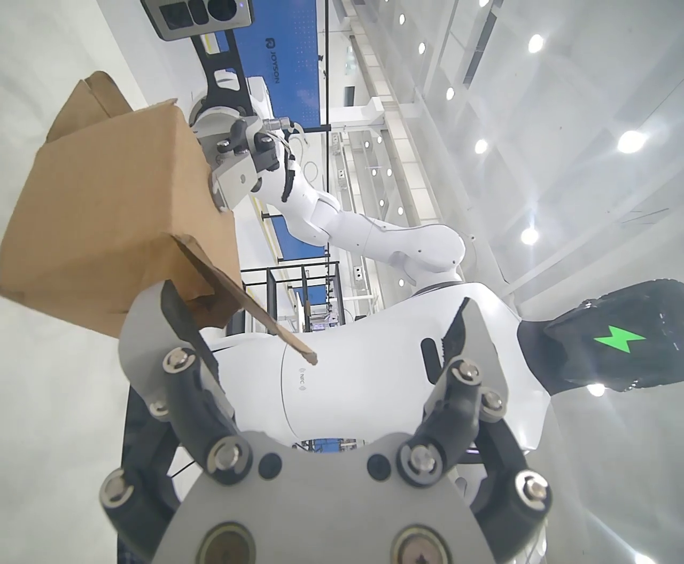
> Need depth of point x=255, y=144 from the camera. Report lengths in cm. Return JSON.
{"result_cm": 18}
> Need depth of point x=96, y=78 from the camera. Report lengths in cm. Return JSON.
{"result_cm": 15}
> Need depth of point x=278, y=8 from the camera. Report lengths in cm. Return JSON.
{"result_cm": 201}
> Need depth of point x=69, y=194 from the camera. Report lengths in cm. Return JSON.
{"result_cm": 10}
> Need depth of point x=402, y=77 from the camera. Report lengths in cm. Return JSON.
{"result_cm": 558}
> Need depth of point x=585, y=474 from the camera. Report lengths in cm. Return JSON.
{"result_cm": 286}
